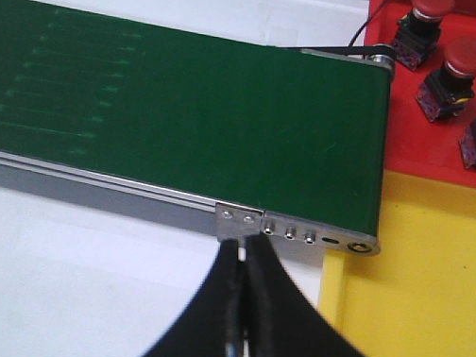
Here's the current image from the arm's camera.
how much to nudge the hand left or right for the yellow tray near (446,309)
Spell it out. right: fifteen centimetres
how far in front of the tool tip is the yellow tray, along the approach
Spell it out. nineteen centimetres
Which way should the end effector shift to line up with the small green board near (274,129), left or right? right
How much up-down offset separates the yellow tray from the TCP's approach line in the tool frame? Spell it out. down: sixteen centimetres
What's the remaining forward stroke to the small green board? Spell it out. twenty-three centimetres
